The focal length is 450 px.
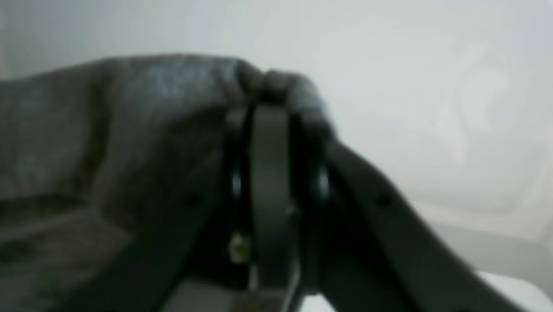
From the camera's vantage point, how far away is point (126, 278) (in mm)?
67

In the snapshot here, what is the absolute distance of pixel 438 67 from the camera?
21.66 inches

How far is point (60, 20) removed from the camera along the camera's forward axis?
0.546m

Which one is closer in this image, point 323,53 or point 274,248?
point 274,248

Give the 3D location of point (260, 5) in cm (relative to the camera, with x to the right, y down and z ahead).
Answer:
(-1.8, -17.7, 53.4)

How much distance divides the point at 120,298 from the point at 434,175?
658mm

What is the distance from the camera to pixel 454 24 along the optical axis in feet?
1.673

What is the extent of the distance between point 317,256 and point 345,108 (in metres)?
0.534

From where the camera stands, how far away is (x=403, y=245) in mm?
72

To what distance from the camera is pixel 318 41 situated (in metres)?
0.556

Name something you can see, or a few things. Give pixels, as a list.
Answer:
- t-shirt (6, 133)

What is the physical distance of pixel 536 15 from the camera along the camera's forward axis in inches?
19.07

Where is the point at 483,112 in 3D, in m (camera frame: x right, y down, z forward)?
(0.269, -0.056, 0.581)

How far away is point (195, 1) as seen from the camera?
53.3 centimetres

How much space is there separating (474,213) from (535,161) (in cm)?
13.1

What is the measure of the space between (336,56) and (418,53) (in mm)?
100

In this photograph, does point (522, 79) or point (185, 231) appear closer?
point (185, 231)

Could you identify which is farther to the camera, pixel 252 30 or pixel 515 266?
pixel 515 266
